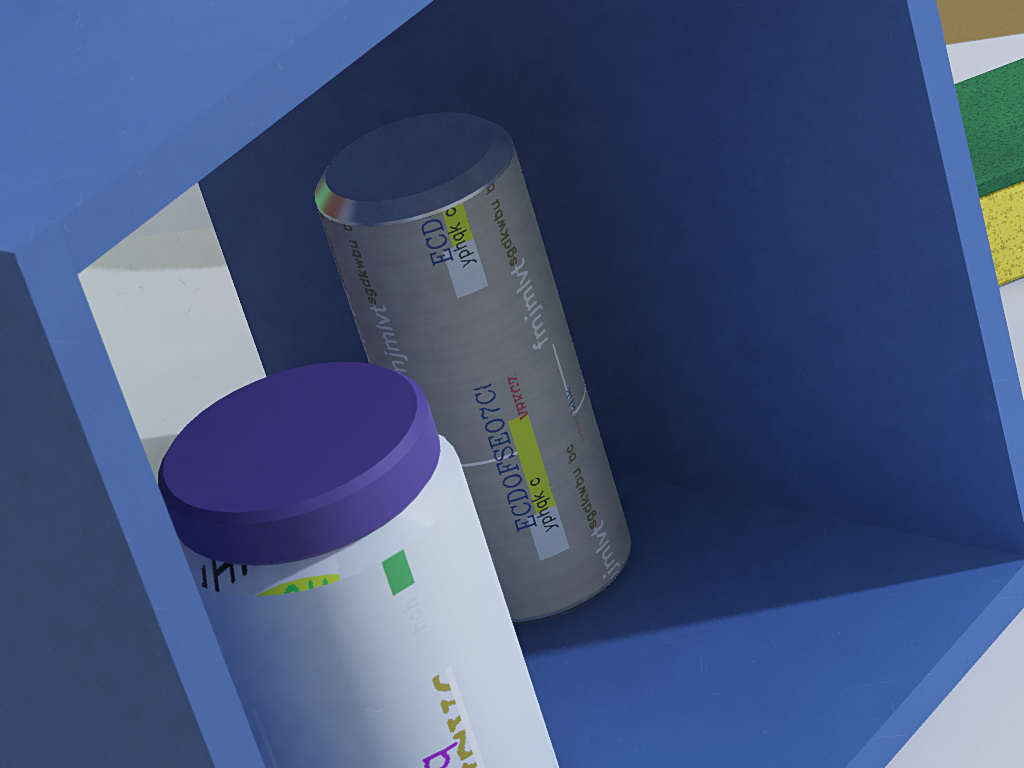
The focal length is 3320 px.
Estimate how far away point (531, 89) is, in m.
0.882
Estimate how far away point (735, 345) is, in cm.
88.9
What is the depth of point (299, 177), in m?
0.965
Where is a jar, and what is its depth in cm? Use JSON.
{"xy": [350, 577], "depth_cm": 75.3}
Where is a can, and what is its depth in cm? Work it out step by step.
Pixel: (480, 345)
Edge pixels: (397, 121), (562, 615)
Apparent size = sqrt((562 - 397)^2 + (615 - 121)^2) = 521 px
Physical size: about 14.0 cm
Depth = focal length * physical size / apparent size = 3320 * 14.0 / 521 = 89.2 cm
